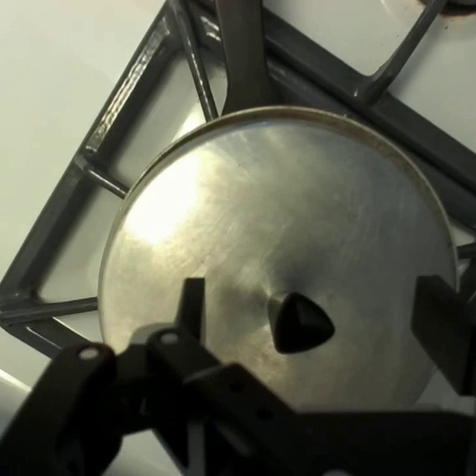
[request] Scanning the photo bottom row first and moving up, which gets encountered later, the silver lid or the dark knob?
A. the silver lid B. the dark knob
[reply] A
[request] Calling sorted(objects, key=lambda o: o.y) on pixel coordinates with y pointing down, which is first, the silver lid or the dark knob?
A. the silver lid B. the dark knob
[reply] A
